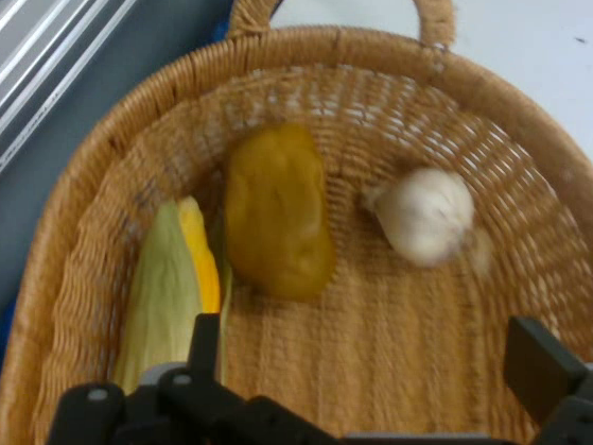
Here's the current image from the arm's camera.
Which direction, right or left, would you tug the garlic at pixel 425,217 to get it farther from the middle of the image?
1: left
2: right

2

A pointer held at the brownish potato at pixel 277,212 should indicate the garlic at pixel 425,217. Which way in the image does it aim horizontally, left or right?
1: right
2: left

1

To set a sponge in the same half of the image as the corn cob at pixel 170,293, should the robot put it in the right or left half?
1: right
2: left

2

In normalised coordinates running from -1 at the right edge to +1 at the left edge, is the corn cob at pixel 170,293's horizontal coordinate positive or negative?
1: positive
2: negative

1

Treated as a south-up map, would the brownish potato at pixel 277,212 lie to the south of the corn cob at pixel 170,293?
1: no
2: yes

2

Once the picture is rotated 180 degrees, which would have the smaller top-origin y pixel value, the corn cob at pixel 170,293 or the garlic at pixel 425,217?
1: the garlic
2: the corn cob

2

